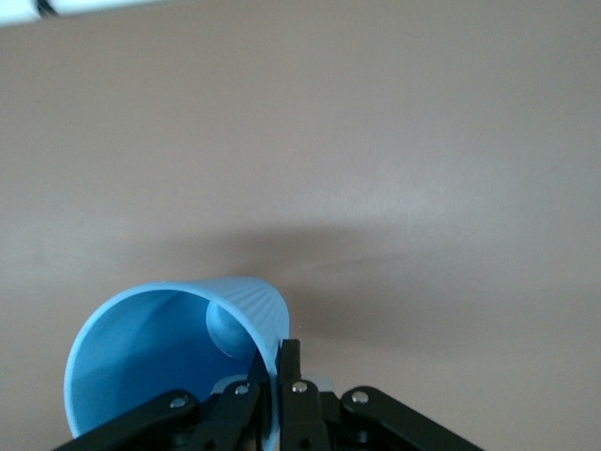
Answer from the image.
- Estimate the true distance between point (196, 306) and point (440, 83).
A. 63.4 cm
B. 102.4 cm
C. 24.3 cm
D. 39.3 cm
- C
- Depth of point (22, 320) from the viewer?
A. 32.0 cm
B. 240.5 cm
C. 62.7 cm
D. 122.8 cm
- A
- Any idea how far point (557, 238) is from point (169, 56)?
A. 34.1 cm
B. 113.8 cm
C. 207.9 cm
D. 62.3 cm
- A
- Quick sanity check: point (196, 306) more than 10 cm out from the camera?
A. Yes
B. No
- A
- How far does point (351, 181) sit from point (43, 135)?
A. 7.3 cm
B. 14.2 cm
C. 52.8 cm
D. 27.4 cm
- D
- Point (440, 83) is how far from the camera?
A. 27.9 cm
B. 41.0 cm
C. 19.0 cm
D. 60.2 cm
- A
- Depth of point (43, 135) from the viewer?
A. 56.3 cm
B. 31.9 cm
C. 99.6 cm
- B
